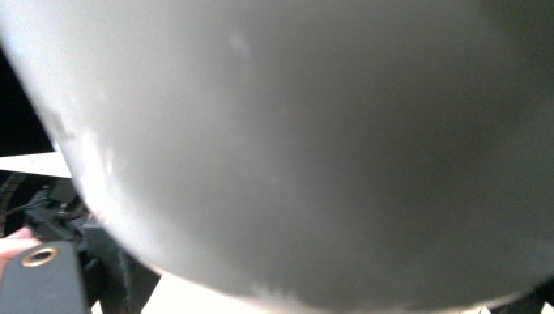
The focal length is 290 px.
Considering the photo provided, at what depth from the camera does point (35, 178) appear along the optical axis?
0.963ft

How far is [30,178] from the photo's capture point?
0.292 meters

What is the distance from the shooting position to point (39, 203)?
300 millimetres

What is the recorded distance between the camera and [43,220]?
0.295 meters
